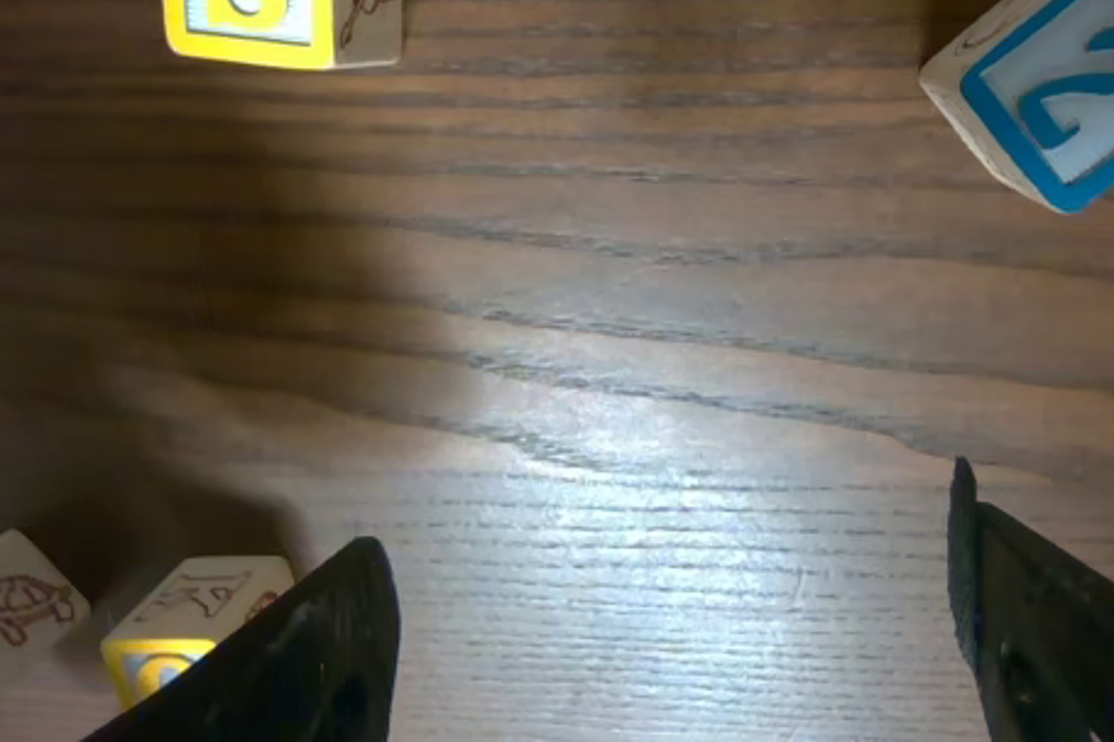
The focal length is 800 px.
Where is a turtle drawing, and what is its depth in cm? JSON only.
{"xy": [13, 603], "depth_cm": 19.8}
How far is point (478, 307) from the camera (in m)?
0.18
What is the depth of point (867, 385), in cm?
17.2
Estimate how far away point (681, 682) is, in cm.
20.3
